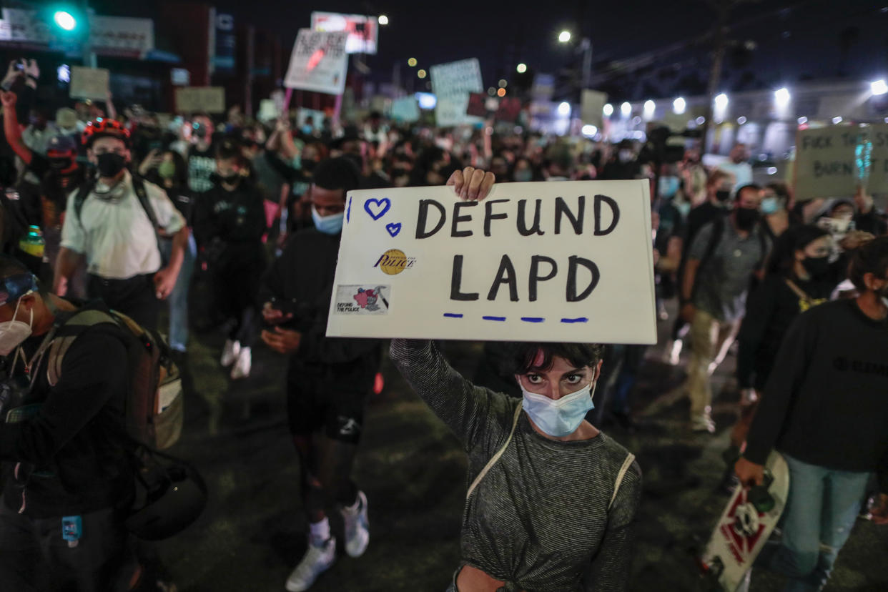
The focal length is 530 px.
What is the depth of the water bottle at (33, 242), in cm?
291.2
